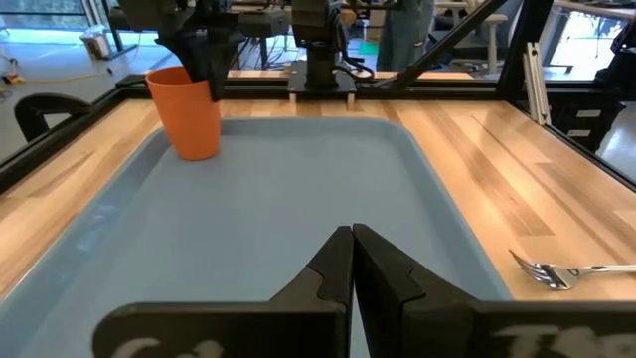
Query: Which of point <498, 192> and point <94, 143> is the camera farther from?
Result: point <94, 143>
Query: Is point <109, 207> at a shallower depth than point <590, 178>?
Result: yes
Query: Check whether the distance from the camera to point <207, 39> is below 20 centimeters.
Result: no
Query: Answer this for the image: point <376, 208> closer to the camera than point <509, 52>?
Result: yes
